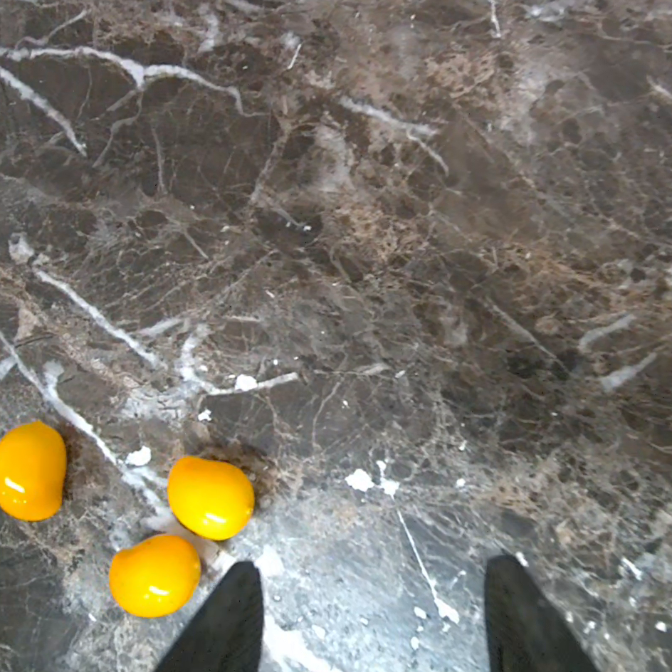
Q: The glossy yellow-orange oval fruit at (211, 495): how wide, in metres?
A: 0.036 meters
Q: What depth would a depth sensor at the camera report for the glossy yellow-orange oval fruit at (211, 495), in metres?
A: 0.189 meters
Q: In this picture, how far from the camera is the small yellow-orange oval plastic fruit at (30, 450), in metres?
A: 0.206 meters
